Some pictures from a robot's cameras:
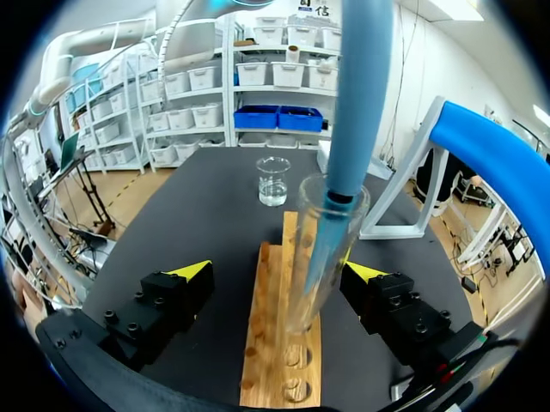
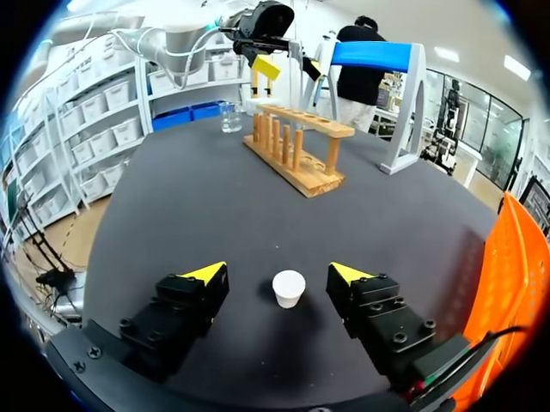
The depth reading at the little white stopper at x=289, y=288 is 0.11 metres.
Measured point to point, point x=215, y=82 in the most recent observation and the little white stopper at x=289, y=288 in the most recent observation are 1.94 metres apart.
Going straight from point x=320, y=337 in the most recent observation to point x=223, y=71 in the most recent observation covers 2.01 metres.
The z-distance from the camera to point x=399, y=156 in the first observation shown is 2.23 metres.
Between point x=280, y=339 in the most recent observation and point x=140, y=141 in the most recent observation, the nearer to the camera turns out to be point x=280, y=339 in the most recent observation.
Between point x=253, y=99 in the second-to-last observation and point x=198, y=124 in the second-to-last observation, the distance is 0.76 metres.
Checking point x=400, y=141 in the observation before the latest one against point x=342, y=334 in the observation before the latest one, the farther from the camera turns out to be point x=400, y=141 in the observation before the latest one.
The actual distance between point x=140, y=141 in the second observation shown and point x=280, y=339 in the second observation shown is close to 2.03 metres.
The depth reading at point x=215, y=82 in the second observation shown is 1.46 metres.
